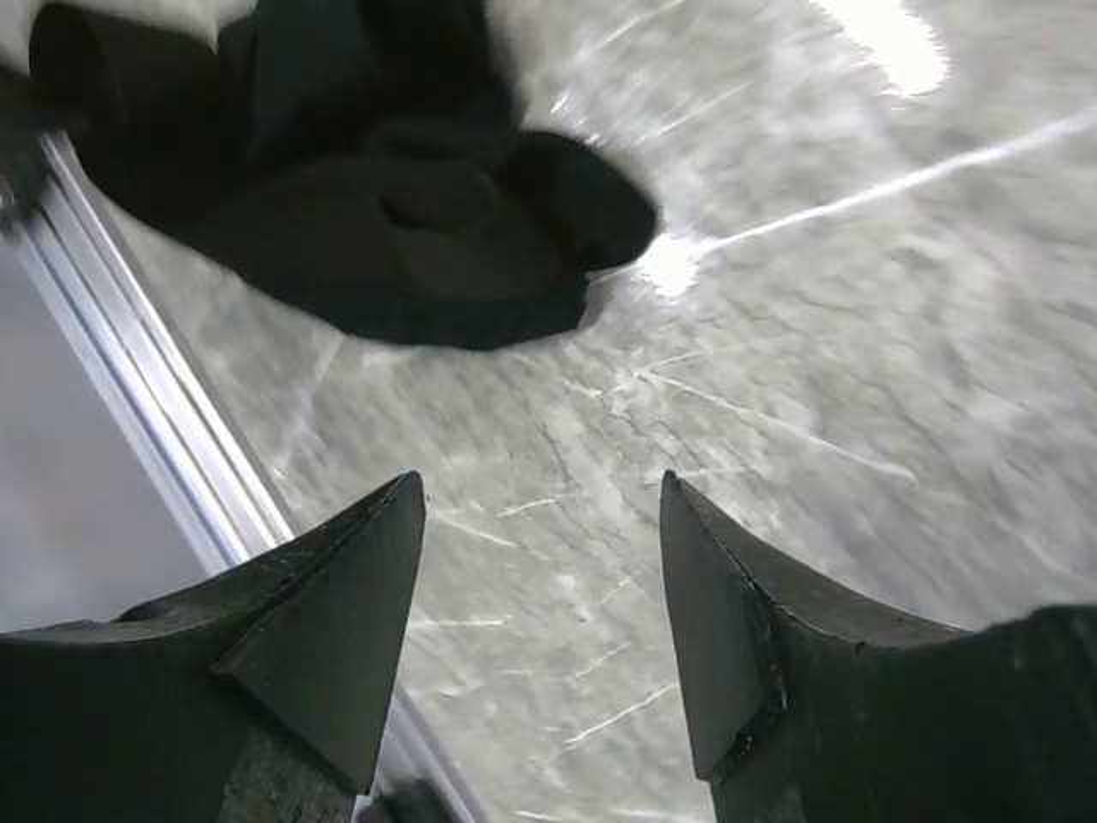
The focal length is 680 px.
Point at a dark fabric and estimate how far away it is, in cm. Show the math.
Pixel: (345, 155)
Edges: (89, 174), (621, 174)
Span in the image = 621 - 89 = 532 px
Actual span ≈ 20.1 cm
Depth = focal length × actual span / span in the image = 680 × 20.1 / 532 = 25.7 cm
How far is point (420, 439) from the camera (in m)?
0.301
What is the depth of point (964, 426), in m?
0.194
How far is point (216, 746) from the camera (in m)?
0.063
